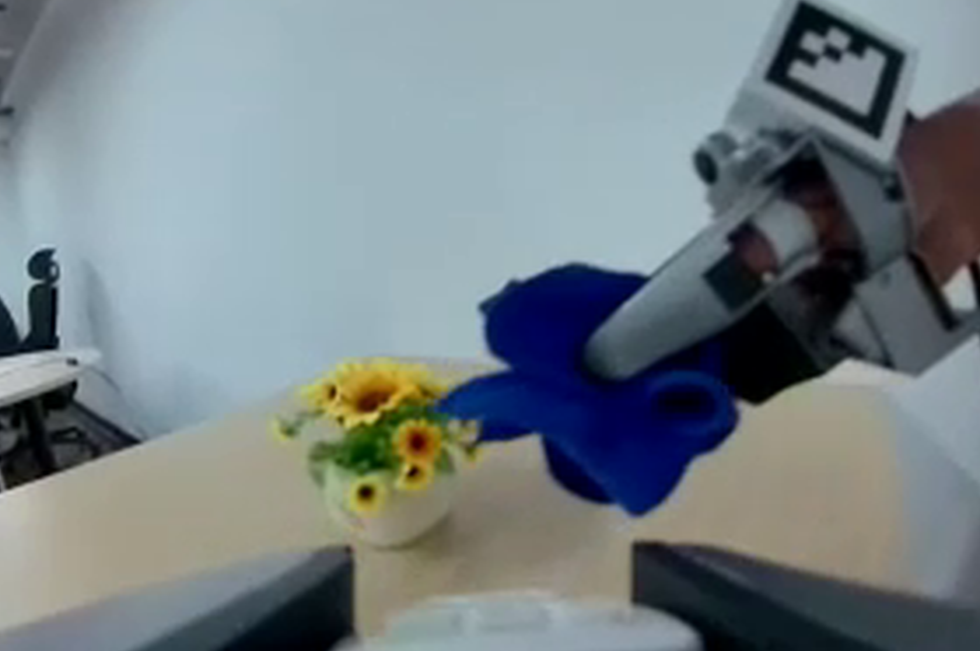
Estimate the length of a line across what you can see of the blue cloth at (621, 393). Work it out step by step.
Real size ~ 10.3 cm
Endpoints: (483, 310), (711, 447)
Size in pixels = sqrt((711 - 483)**2 + (447 - 310)**2) = 266 px
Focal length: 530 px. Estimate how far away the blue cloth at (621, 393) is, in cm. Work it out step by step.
Distance from the camera = focal length * real size / size in pixels = 530 * 10.3 / 266 = 20.5 cm
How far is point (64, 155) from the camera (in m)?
2.483
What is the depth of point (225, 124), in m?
1.454
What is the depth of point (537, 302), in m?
0.200
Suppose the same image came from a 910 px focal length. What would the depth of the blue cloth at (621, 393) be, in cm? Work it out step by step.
Distance from the camera = focal length * real size / size in pixels = 910 * 10.3 / 266 = 35.2 cm
